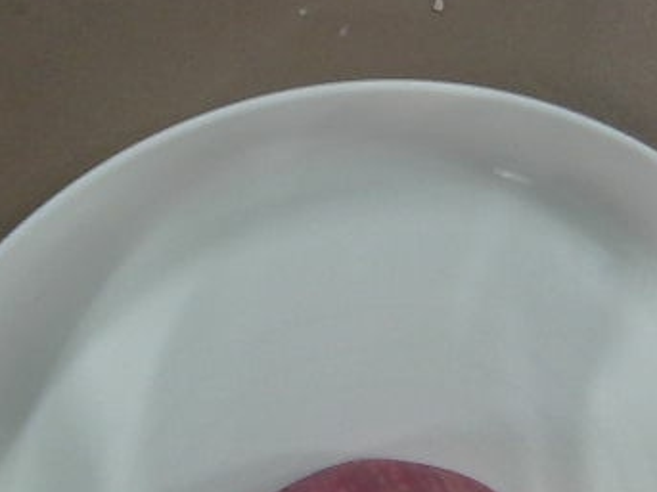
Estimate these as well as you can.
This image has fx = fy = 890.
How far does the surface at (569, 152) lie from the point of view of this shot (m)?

Close to 0.158m.

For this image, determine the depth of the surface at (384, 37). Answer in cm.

16.6cm, roughly.

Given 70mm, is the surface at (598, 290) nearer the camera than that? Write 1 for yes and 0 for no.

0

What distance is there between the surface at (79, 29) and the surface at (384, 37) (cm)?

They're about 5.7cm apart.

